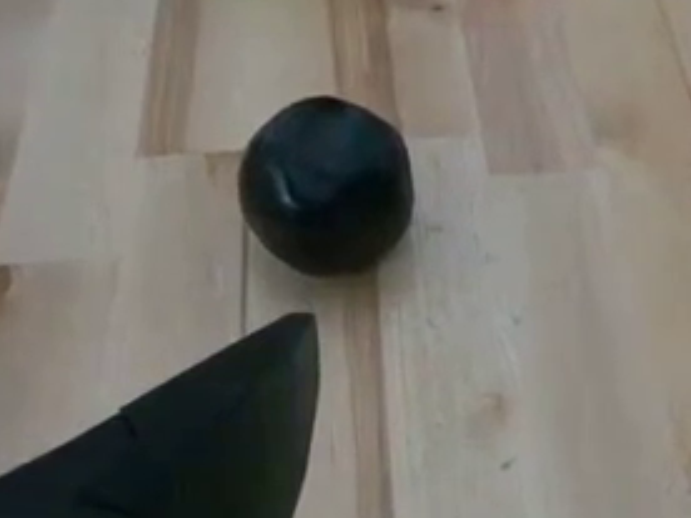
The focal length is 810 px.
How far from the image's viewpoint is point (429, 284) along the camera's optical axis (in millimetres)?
276

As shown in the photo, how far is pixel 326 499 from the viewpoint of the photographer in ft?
0.79

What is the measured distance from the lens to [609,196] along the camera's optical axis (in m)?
0.29

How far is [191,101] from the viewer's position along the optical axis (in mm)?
327

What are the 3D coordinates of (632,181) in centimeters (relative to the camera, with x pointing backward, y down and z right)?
(-29.3, -2.9, 10.8)

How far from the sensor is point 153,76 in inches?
13.23

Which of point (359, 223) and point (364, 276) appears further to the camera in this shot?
point (364, 276)

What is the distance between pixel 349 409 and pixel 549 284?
0.08 m

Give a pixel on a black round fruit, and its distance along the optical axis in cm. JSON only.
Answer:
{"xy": [326, 181], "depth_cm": 24.7}

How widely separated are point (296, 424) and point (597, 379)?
0.18 metres

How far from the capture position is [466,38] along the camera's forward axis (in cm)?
33.8

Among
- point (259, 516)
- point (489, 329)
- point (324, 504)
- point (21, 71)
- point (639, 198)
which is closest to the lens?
point (259, 516)

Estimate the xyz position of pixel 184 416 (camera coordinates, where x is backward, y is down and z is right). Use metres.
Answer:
(-0.077, 0.014, -0.014)

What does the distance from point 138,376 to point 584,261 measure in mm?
151

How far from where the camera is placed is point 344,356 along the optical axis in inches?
10.43

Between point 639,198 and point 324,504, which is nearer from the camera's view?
point 324,504

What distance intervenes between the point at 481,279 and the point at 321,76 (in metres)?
0.11

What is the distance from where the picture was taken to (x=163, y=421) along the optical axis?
7.6cm
